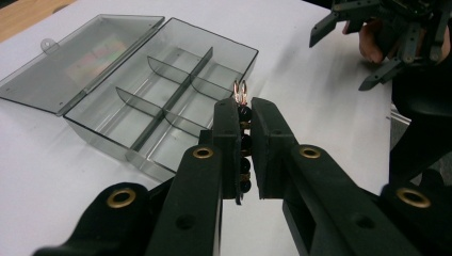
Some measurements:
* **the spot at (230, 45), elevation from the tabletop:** 0.040 metres
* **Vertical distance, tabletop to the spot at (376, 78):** 0.076 metres
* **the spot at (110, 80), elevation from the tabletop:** 0.038 metres
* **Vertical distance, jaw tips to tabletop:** 0.133 metres
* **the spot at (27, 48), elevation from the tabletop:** 0.000 metres
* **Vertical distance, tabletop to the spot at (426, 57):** 0.094 metres
